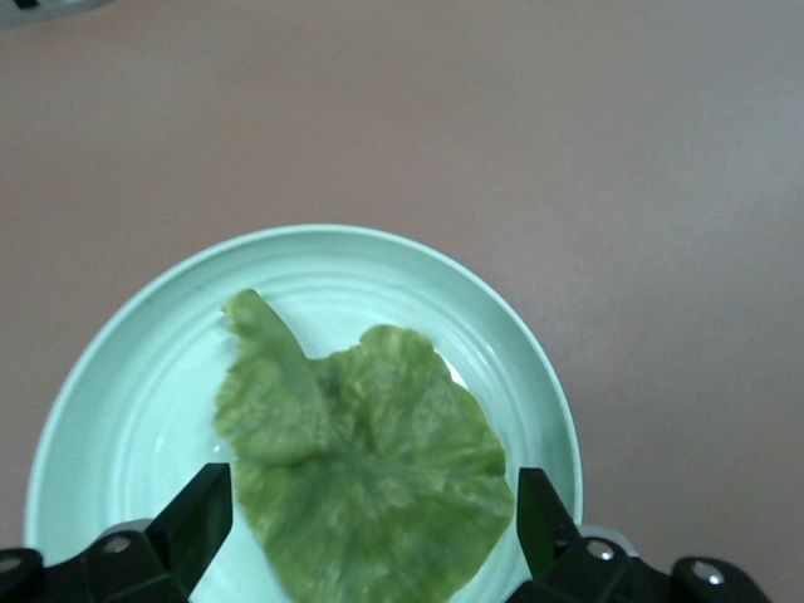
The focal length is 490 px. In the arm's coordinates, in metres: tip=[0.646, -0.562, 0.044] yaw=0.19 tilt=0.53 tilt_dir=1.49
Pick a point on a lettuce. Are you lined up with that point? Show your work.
Lettuce: pixel (359, 452)
Going straight down, the gripper lands at: (367, 496)
Offset right in the picture ≈ -0.004 m
Offset up in the picture ≈ 0.017 m
Picture right, in the arm's axes = (cos(yaw), sin(yaw)) = (cos(0.19), sin(0.19)) = (0.982, 0.189)
Picture up, in the arm's axes = (-sin(yaw), cos(yaw)) = (-0.189, 0.982)
Move = offset right * picture right + offset up * picture up = -0.004 * (0.982, 0.189) + 0.017 * (-0.189, 0.982) = (-0.007, 0.016) m
Goal = tip + move = (0.646, -0.562) + (-0.007, 0.016) = (0.639, -0.546) m
Length of the move = sqrt((-0.007)^2 + 0.016^2) = 0.017 m
Lined up (within 0.02 m)? 0.017 < 0.02, so yes
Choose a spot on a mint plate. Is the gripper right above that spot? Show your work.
Mint plate: pixel (503, 339)
Going straight down, the gripper lands at: (367, 496)
Offset right in the picture ≈ 0.066 m
Offset up in the picture ≈ 0.072 m
Picture right, in the arm's axes = (cos(yaw), sin(yaw)) = (cos(0.19), sin(0.19)) = (0.982, 0.189)
Picture up, in the arm's axes = (-sin(yaw), cos(yaw)) = (-0.189, 0.982)
Move = offset right * picture right + offset up * picture up = 0.066 * (0.982, 0.189) + 0.072 * (-0.189, 0.982) = (0.051, 0.083) m
Goal = tip + move = (0.646, -0.562) + (0.051, 0.083) = (0.697, -0.479) m
Length of the move = sqrt(0.051^2 + 0.083^2) = 0.097 m
Lined up (within 0.02 m)? 0.097 >= 0.02, so no
